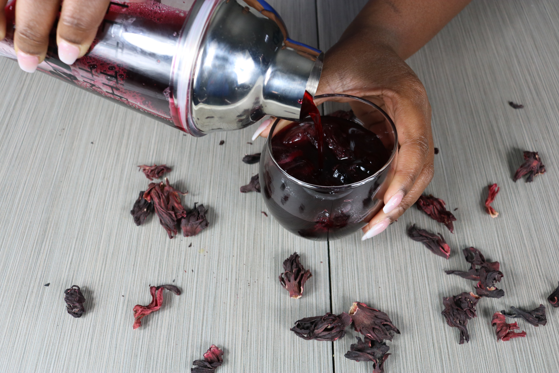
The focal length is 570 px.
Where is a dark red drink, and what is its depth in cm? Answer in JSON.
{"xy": [329, 174], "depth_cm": 37.7}
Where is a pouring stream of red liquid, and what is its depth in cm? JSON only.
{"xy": [317, 123], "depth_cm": 38.2}
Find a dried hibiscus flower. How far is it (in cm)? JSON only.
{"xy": [481, 273], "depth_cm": 42.6}
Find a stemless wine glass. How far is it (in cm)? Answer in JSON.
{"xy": [330, 199], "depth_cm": 35.8}
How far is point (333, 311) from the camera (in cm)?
42.1
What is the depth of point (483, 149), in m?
0.500
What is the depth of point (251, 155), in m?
0.498
